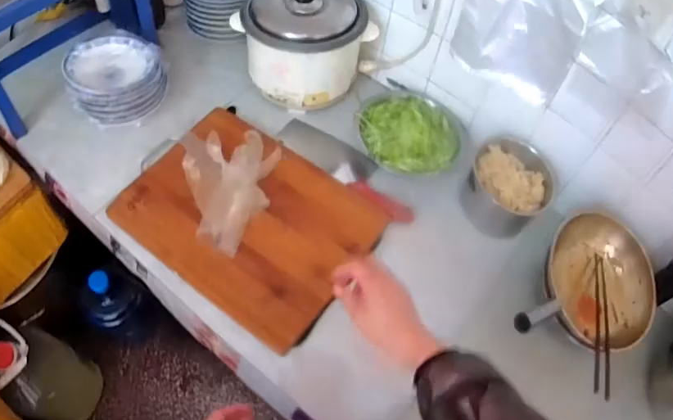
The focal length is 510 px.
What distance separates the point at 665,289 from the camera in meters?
0.73

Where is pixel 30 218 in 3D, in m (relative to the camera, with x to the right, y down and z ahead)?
(-0.640, 0.008, 0.921)

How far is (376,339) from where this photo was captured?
0.52 m

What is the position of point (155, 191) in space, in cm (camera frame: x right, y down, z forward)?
(-29.6, -3.3, 79.3)

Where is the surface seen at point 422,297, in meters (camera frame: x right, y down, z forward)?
(0.145, 0.142, 0.819)

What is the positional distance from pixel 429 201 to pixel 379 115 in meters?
0.19

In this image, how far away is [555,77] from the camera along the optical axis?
2.418 feet

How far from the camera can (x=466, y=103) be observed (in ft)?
3.00

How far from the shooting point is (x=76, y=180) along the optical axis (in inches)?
32.78

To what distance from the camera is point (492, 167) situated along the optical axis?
85.5cm

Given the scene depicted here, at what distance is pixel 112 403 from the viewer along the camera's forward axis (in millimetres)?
1303

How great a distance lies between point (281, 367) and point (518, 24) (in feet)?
2.08

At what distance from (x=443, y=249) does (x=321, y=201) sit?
0.742 ft

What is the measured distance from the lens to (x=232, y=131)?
0.88 m

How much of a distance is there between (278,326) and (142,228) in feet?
0.87

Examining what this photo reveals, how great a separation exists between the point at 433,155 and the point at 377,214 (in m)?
0.16

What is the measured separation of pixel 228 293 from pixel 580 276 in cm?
61.0

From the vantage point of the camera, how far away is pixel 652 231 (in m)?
0.76
